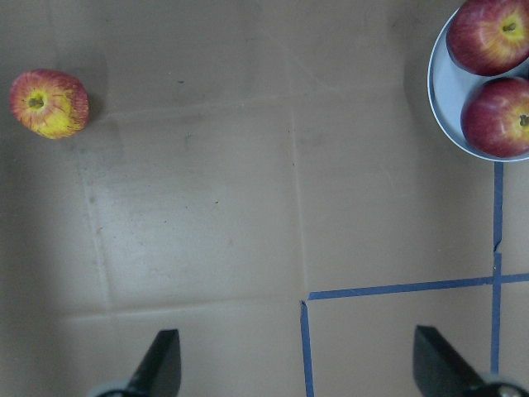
The apple located at (48,99): lateral and vertical shift needed to align the TCP (centimetres)? left by 22.7cm, up by 13.3cm
Tell me whether the jaws would still fall short of the apple located at (48,99) once pushed 17cm along their axis. yes
